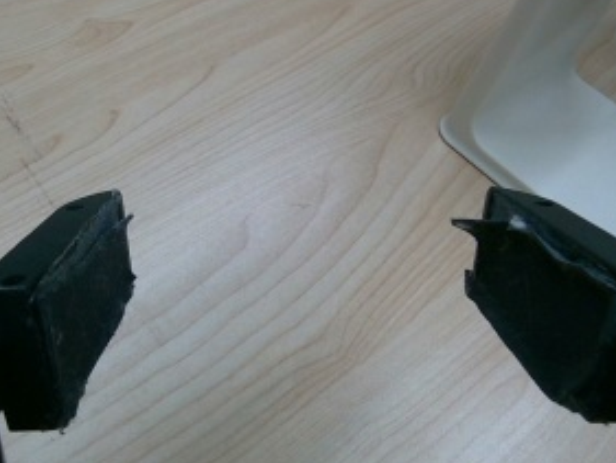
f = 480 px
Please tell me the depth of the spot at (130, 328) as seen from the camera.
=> 192 mm
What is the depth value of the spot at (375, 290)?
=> 220 mm
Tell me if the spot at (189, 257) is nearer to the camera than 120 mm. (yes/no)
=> no
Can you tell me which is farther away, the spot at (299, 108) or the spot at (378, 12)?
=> the spot at (378, 12)
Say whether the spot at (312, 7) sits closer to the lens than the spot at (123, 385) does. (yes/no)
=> no
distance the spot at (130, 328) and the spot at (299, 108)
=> 152 mm
